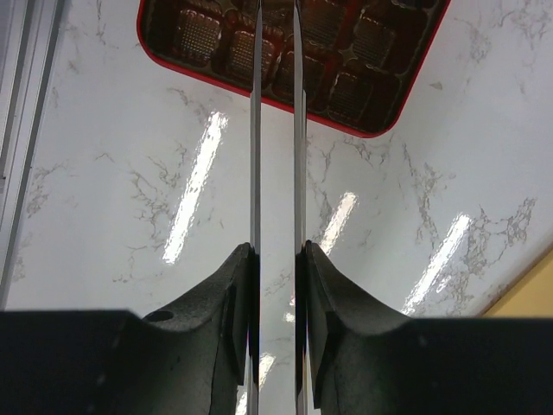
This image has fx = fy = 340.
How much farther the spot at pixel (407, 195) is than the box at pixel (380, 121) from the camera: 0.068 m.
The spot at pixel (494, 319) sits 0.034 m from the camera.
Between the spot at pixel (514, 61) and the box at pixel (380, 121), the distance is 0.140 m.
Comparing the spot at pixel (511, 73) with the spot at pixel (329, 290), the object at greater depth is the spot at pixel (511, 73).
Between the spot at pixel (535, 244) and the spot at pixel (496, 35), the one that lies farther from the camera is the spot at pixel (535, 244).
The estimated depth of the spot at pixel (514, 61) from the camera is 0.281 m.
